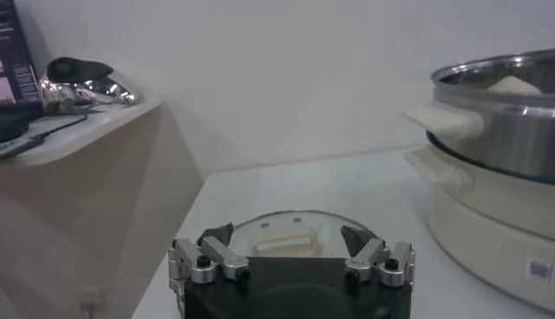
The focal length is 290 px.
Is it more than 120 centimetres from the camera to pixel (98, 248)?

Nope.

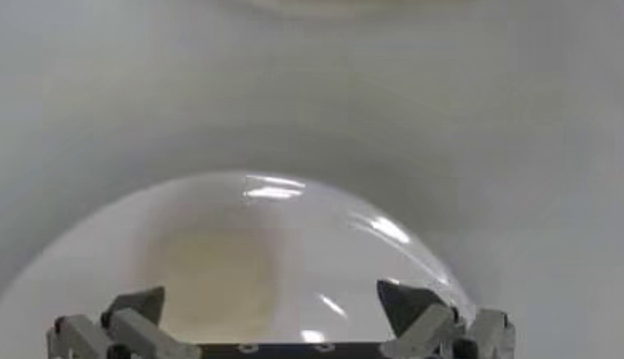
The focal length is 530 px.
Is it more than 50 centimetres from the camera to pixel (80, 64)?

Nope.

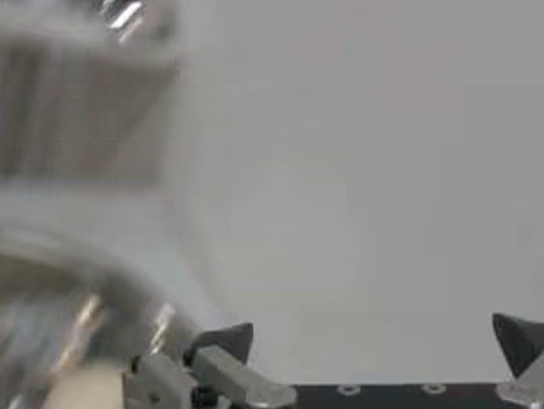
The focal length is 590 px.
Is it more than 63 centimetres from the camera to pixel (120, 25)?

Yep.

